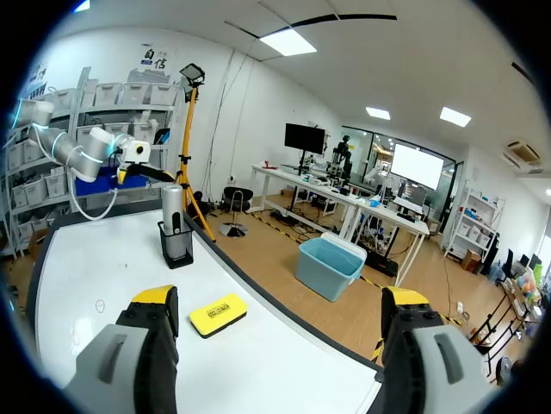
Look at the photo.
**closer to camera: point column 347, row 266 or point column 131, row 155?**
Point column 131, row 155, it seems.

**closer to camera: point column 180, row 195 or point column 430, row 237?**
Point column 180, row 195, it seems.

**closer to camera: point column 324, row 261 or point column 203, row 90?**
Point column 324, row 261, it seems.

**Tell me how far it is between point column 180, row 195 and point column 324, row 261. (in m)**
~1.59m

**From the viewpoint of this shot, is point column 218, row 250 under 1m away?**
Yep.

